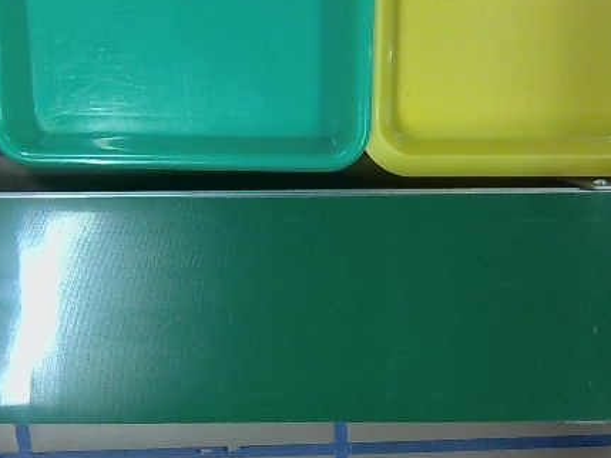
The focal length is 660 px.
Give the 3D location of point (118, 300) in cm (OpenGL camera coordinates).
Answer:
(-11.8, -4.6, -41.8)

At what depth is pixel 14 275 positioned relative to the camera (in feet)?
1.367

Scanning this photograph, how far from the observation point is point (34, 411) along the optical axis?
0.431 metres

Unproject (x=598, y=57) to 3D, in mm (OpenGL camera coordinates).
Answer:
(199, 116, -453)

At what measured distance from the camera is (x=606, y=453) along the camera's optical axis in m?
0.504

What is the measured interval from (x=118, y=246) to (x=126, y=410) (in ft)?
0.358

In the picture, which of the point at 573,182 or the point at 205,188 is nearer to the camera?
the point at 573,182

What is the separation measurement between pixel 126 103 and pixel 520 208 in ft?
0.886

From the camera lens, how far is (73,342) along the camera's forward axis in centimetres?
42.3

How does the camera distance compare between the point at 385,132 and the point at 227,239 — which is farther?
the point at 385,132

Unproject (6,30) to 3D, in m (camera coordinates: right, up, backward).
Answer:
(-0.196, 0.130, -0.440)

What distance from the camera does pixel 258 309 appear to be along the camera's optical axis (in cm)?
41.8

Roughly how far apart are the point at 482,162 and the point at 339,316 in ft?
0.453

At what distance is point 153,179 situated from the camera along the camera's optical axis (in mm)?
464

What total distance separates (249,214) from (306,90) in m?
0.104

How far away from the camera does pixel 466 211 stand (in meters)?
0.405

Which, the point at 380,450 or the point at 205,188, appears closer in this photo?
the point at 205,188

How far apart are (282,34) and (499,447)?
0.345 m

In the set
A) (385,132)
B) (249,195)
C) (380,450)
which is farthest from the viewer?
(380,450)

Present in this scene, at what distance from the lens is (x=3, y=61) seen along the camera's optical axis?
439 mm

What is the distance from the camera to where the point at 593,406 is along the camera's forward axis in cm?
42.5

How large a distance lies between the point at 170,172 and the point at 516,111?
24.2 cm

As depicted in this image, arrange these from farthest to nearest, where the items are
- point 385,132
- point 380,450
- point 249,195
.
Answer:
point 380,450 → point 385,132 → point 249,195
